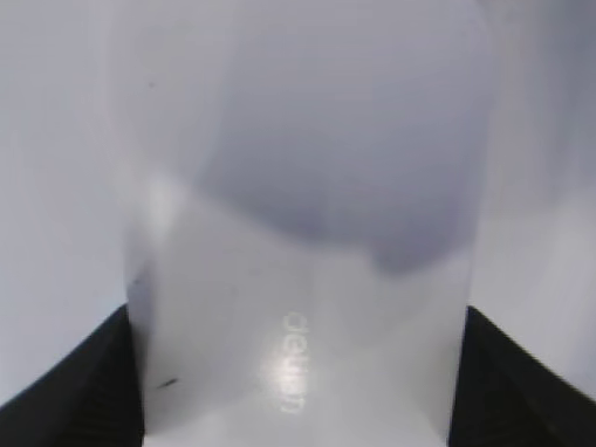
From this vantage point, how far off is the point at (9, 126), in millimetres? I'd say 167mm.
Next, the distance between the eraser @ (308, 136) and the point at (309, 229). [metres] It's about 0.015m.
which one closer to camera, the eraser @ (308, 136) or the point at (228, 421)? Closer: the eraser @ (308, 136)
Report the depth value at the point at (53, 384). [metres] Looks like 0.087m.
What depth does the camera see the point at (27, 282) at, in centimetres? That's 18.8cm.
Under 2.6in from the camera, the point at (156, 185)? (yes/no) No
